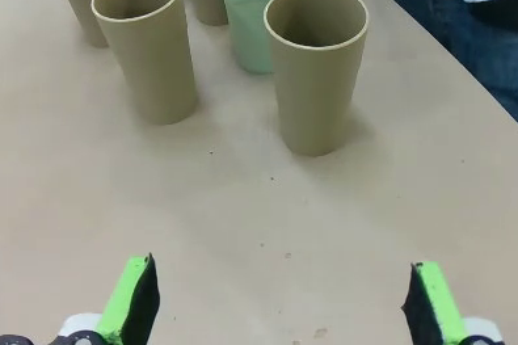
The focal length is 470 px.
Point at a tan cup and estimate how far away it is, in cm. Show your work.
Location: (163, 87)
Opposite edges: (114, 51), (188, 41)
Apparent span = sqrt((188 - 114)^2 + (51 - 41)^2) = 75 px
Actual span: about 7.4 cm
Depth = focal length * actual span / apparent span = 470 * 7.4 / 75 = 46.4 cm
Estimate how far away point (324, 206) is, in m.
0.447
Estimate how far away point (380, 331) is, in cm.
36.5
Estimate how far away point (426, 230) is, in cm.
41.9
